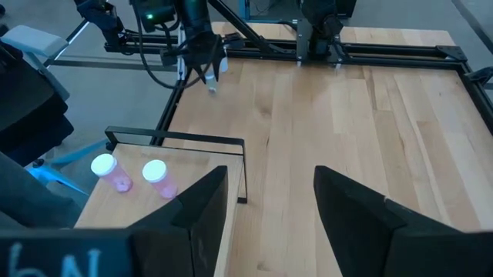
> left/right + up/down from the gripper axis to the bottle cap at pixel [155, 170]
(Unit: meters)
left by 0.115 metres and down by 0.081 metres
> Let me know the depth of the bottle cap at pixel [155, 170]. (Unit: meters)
about 0.283 metres
